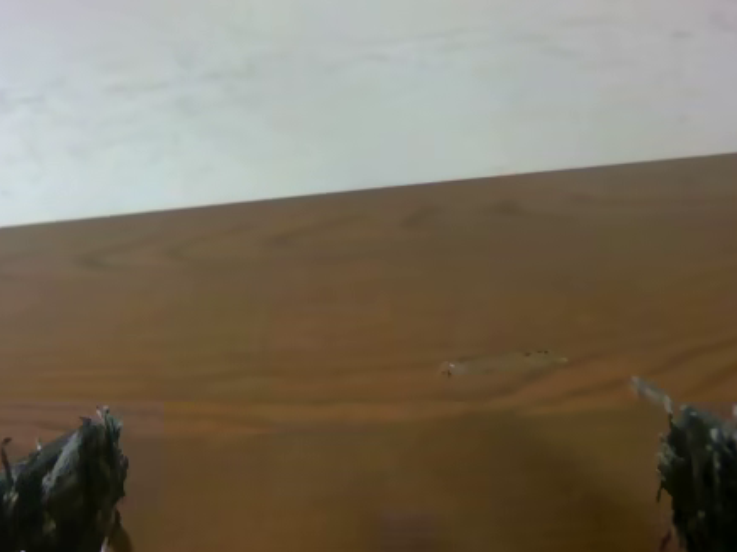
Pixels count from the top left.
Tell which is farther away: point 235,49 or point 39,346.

point 235,49

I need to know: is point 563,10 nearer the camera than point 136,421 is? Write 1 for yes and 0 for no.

0

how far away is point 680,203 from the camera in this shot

approximately 19.7in

